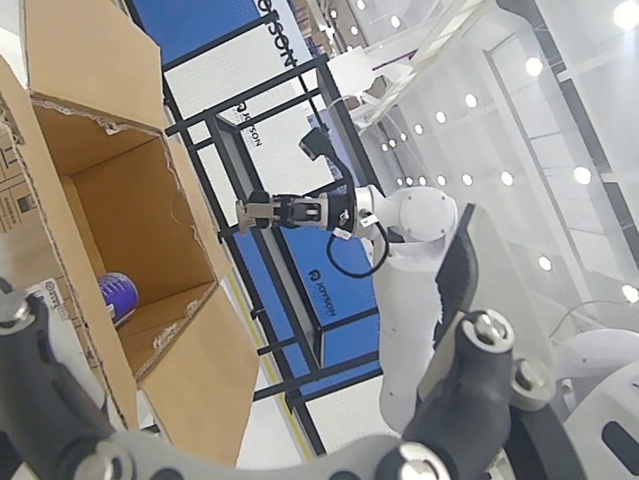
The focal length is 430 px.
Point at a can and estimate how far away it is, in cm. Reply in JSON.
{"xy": [119, 290], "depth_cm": 51.0}
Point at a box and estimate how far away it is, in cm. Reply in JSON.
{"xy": [91, 95], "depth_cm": 40.2}
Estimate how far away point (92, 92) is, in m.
0.406
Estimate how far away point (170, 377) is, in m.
0.344
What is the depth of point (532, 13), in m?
4.577
